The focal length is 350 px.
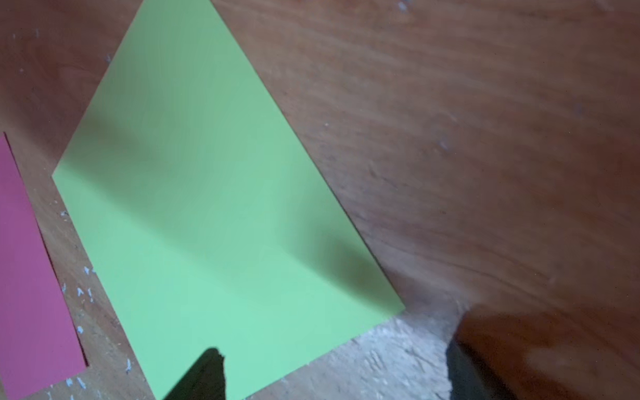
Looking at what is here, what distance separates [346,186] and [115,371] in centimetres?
17.7

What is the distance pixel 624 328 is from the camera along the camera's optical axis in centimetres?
7.9

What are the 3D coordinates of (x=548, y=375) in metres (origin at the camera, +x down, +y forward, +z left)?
(0.041, 0.090, -0.058)

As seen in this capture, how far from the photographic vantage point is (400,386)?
0.113 m

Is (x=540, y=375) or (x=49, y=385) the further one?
(x=49, y=385)

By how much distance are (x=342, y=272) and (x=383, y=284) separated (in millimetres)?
14

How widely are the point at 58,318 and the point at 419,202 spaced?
241 millimetres

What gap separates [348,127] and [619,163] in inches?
2.66

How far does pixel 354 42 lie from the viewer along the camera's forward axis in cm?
10.0

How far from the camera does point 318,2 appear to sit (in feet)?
0.340

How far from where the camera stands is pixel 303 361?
13.2 cm

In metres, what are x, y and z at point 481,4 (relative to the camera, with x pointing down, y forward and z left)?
(-0.045, 0.081, -0.040)

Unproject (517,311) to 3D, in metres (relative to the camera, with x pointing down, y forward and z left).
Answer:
(0.027, 0.091, -0.051)

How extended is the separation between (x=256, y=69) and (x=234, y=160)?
33 mm

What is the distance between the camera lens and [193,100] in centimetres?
13.8

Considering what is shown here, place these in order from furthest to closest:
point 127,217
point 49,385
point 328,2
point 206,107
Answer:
point 49,385 → point 127,217 → point 206,107 → point 328,2

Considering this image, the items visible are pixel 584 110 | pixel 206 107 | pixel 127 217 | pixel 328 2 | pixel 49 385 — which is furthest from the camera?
pixel 49 385

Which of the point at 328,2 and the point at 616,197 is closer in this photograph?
the point at 616,197

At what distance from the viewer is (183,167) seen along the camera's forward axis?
14.7 centimetres

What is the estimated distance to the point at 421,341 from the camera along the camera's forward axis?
0.106 meters

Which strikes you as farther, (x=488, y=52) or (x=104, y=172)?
(x=104, y=172)

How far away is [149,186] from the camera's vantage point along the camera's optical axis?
16.1 cm
